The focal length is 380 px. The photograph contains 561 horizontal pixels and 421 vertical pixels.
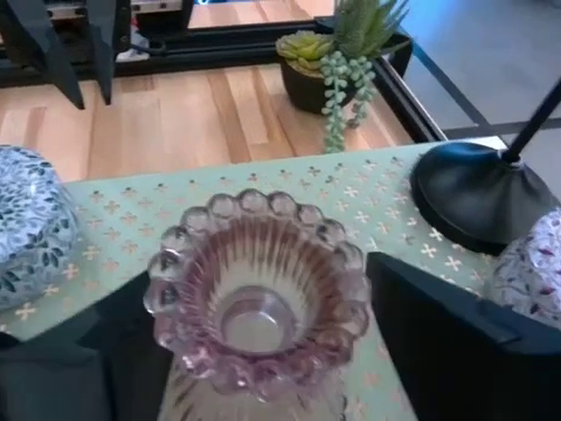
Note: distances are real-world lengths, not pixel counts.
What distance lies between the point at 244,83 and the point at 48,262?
393 millimetres

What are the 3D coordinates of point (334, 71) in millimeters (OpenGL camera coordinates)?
(54, 141, -391)

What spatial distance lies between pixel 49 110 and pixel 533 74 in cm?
245.2

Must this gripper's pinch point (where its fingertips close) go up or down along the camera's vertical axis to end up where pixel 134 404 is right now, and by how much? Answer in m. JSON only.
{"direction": "down", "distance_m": 0.018}

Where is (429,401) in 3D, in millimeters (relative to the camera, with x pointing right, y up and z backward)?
(31, -40, -82)

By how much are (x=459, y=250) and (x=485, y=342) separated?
12.7cm

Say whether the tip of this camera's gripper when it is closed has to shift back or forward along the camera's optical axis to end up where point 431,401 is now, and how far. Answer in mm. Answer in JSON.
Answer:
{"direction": "back", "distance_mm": 29}

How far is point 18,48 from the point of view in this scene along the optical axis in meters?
0.23

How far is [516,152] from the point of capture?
179 millimetres

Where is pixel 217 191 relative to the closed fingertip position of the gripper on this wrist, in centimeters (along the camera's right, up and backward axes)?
(-3.3, 2.8, -8.1)

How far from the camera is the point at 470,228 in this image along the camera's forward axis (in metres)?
0.18

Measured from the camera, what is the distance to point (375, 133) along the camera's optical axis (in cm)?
44.1

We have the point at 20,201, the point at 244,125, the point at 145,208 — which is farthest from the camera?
the point at 244,125

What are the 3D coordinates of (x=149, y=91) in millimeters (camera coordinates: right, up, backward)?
(-163, 147, -457)

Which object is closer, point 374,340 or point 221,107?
point 374,340

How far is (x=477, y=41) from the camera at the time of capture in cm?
233.4

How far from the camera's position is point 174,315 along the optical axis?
2.71 inches

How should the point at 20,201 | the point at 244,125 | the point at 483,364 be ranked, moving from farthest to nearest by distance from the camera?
1. the point at 244,125
2. the point at 20,201
3. the point at 483,364

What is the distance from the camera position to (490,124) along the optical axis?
6.088ft

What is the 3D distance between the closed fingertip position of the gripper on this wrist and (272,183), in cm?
9.4

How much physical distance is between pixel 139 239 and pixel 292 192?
0.257ft

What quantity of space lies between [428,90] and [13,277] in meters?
2.13

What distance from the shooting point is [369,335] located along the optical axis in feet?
0.51

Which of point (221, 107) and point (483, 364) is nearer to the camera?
point (483, 364)

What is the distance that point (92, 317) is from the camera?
6.6 centimetres

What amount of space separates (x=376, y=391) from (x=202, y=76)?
1.446ft

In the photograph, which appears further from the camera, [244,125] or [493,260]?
[244,125]
